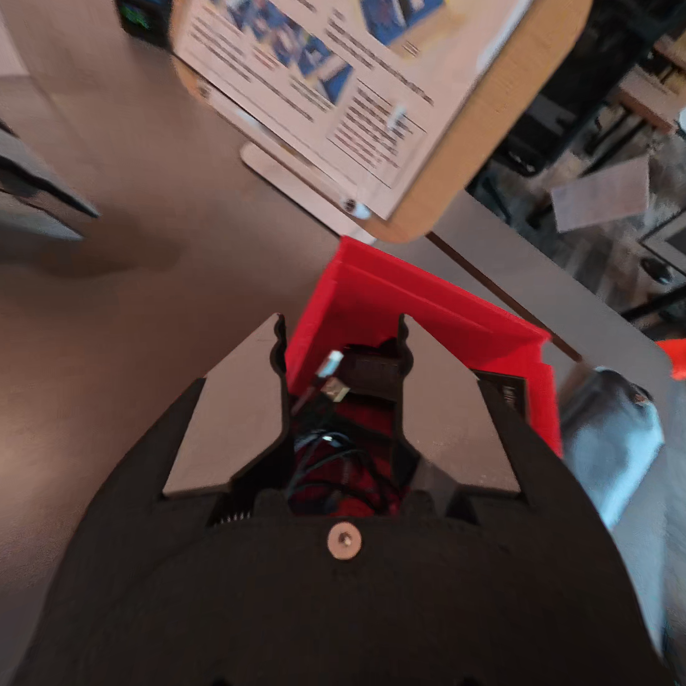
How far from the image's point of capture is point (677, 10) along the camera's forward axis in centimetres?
92.2

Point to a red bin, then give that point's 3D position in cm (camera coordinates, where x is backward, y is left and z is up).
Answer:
(427,312), at (-28.7, -8.4, 3.1)

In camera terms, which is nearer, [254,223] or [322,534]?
[322,534]

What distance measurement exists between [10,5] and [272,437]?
73.8cm

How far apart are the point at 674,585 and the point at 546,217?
2152mm

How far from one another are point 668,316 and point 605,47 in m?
1.80

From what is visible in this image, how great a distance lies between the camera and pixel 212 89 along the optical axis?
29.1 centimetres

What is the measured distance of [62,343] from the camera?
0.25 m

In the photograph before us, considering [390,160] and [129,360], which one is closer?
[129,360]

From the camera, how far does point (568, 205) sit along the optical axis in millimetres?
1834

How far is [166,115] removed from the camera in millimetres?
395

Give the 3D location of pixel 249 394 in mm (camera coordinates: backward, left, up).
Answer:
(-85, 28, -15)

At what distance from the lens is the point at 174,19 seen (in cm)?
29.4

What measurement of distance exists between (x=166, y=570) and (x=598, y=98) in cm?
189.7

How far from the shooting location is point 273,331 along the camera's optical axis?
11.6cm

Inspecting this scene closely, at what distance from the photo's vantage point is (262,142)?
0.952 ft

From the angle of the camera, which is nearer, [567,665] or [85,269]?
[567,665]

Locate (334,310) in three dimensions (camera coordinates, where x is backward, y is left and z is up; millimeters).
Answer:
(-322, 9, 36)
